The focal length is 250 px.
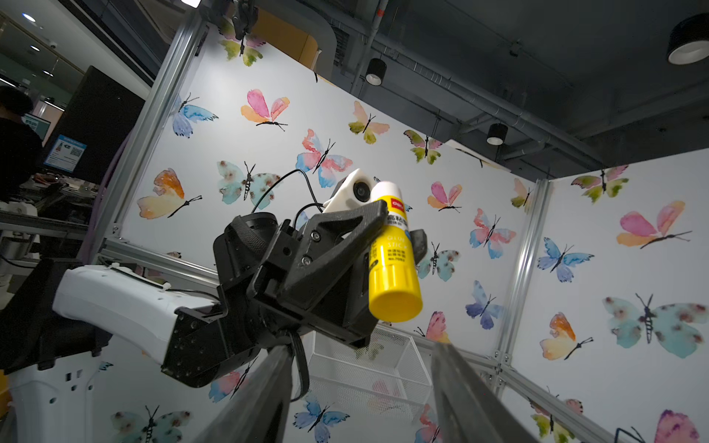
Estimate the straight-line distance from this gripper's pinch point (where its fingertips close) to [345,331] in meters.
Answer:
0.076

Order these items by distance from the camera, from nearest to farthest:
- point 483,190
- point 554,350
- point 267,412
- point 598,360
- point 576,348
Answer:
point 267,412 → point 598,360 → point 576,348 → point 554,350 → point 483,190

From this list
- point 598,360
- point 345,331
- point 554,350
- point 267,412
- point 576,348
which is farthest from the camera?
point 554,350

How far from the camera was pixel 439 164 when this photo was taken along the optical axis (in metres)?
0.761

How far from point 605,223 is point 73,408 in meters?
1.029

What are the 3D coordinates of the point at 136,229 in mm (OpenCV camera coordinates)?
(-478, 20, 536)

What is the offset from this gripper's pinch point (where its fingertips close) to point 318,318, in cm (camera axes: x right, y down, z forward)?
(-2.5, 0.9, 6.6)

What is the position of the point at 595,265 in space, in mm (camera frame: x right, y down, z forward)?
(580, 102, 599)

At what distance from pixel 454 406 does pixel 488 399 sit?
15 mm

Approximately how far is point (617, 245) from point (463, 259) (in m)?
0.337

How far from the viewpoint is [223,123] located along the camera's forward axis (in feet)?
1.955

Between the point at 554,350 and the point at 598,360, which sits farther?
the point at 554,350

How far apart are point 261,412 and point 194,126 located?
0.662 meters

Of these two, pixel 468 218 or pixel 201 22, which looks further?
pixel 468 218

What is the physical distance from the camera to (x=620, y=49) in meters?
2.119

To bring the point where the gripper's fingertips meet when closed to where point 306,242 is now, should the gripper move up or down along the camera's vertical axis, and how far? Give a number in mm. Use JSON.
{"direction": "up", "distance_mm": 37}

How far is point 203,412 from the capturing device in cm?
58.4

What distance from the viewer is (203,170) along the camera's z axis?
0.581 metres

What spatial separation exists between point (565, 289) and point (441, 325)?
331 millimetres

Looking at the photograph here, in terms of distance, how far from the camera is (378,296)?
0.109 m

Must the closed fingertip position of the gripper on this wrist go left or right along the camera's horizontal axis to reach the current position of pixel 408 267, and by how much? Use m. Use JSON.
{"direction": "right", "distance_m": 0.023}

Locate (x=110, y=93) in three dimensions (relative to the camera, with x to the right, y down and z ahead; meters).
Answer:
(-0.565, -0.271, 0.567)

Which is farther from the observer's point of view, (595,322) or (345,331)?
(595,322)

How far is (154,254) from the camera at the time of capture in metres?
0.524

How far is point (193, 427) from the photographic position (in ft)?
1.895

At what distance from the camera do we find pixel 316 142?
0.669 meters

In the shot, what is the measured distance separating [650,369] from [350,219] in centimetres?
69.4
